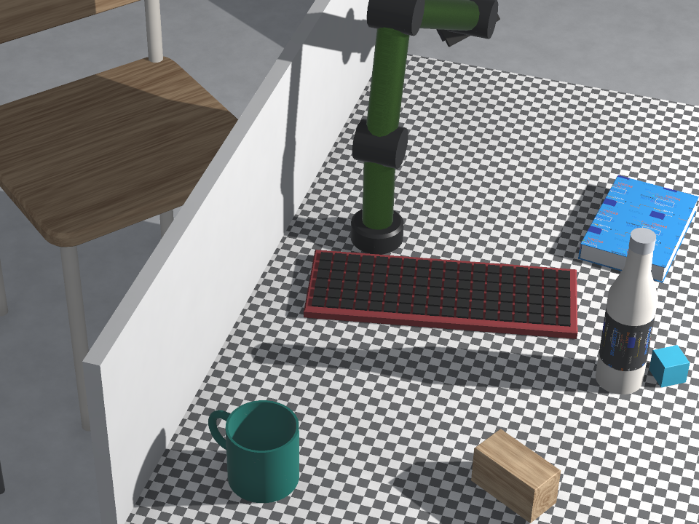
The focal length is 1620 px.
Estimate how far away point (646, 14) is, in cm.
414.3
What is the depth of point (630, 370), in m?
2.000
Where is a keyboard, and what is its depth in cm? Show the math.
Pixel: (443, 294)
Endpoints: (308, 283), (576, 304)
Span in pixels = sqrt((576 - 308)^2 + (304 - 283)^2) = 269 px
Physical span: about 35.7 cm
Depth = focal length * physical span / span in pixels = 1620 * 35.7 / 269 = 215.0 cm
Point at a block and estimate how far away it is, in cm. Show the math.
Pixel: (515, 475)
Endpoints: (476, 446), (554, 503)
Span in pixels = sqrt((554 - 476)^2 + (503 - 446)^2) = 97 px
Physical span: about 11.1 cm
Depth = focal length * physical span / span in pixels = 1620 * 11.1 / 97 = 185.4 cm
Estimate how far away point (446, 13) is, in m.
2.160
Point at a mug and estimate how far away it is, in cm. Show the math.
Pixel: (260, 434)
Endpoints: (248, 402), (273, 502)
Span in pixels = sqrt((273 - 248)^2 + (502 - 402)^2) = 103 px
Physical span: about 11.9 cm
Depth = focal length * physical span / span in pixels = 1620 * 11.9 / 103 = 187.2 cm
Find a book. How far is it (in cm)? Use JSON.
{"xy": [633, 212], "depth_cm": 227.2}
